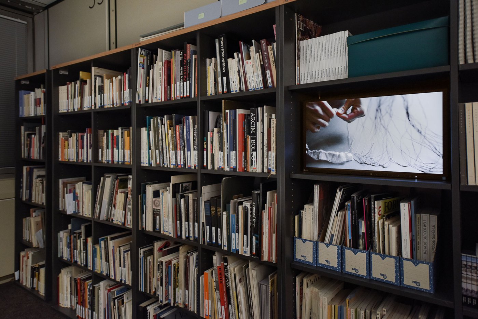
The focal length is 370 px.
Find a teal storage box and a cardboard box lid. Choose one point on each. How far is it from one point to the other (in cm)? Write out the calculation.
Teal storage box: at (399, 48), depth: about 149.8 cm
Cardboard box lid: at (398, 29), depth: about 149.0 cm
Offset in the image plane: about 7.3 cm
Depth offset = 149.8 - 149.0 = 0.8 cm
Total distance = sqrt(offset in the image plane^2 + depth offset^2) = sqrt(7.3^2 + 0.8^2) = 7.3 cm
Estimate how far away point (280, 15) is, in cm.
170.4
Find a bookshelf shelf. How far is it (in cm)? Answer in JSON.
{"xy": [385, 287], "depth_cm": 151.8}
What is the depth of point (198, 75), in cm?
205.0
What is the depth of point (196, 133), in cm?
210.2
